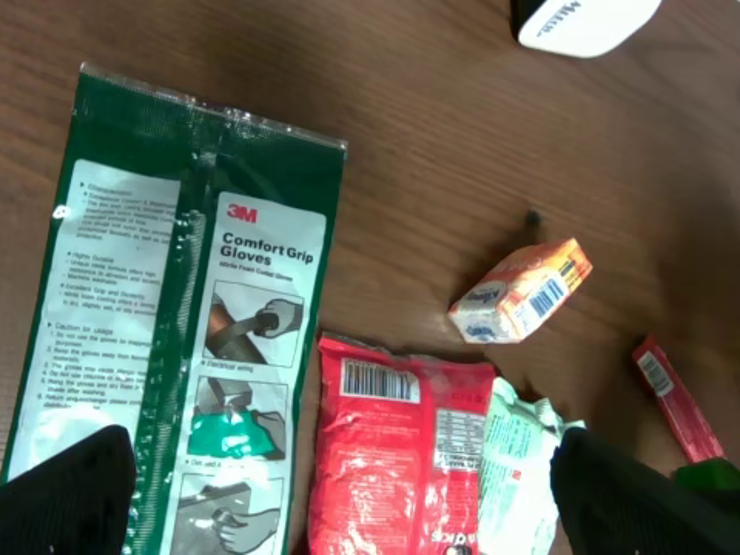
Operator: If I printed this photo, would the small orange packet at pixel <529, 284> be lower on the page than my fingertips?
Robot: no
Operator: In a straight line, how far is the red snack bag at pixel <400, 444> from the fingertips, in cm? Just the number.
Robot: 17.6
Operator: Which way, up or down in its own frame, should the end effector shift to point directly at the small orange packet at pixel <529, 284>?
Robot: down
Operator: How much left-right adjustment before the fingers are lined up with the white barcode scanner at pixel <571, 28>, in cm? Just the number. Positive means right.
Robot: +15.7
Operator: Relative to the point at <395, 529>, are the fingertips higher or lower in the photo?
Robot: higher
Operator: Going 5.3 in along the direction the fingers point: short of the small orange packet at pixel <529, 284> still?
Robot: yes
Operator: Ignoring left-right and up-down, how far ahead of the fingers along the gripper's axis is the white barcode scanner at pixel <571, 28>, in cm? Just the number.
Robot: 30.6
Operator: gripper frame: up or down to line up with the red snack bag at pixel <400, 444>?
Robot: down
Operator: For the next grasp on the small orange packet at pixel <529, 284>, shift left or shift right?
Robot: right
